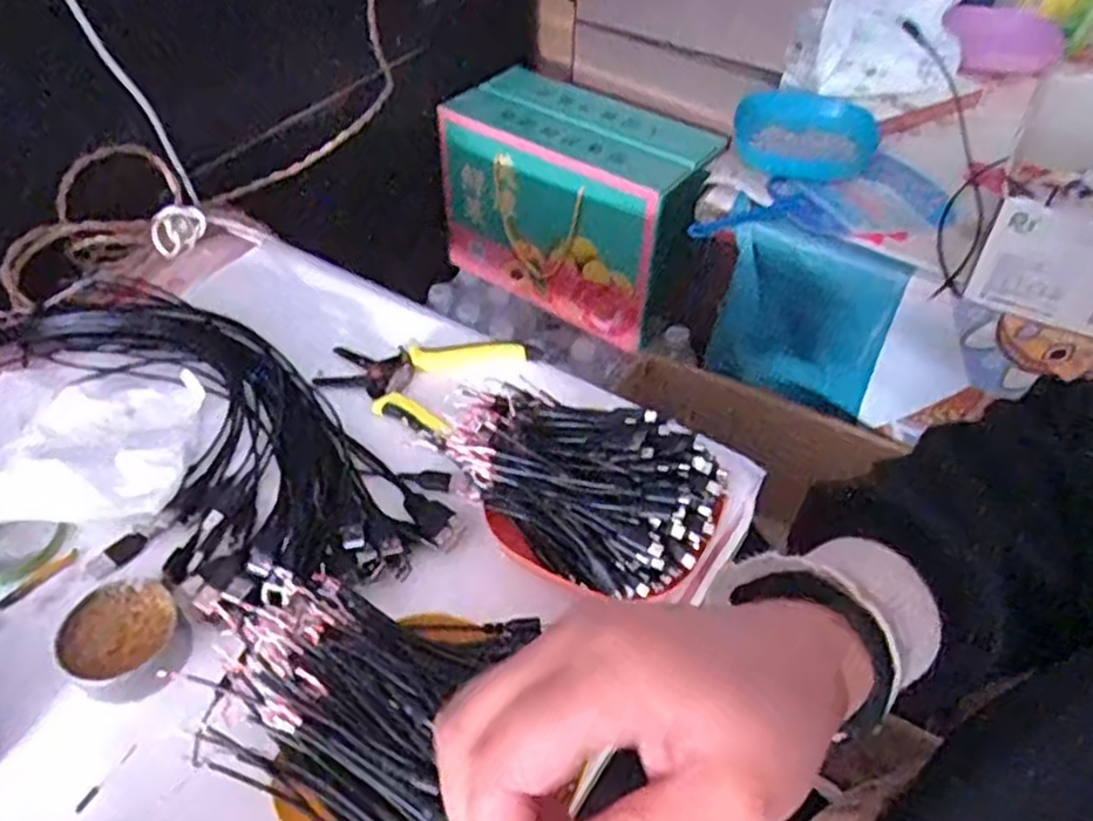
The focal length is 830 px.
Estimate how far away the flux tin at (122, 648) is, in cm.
46.3
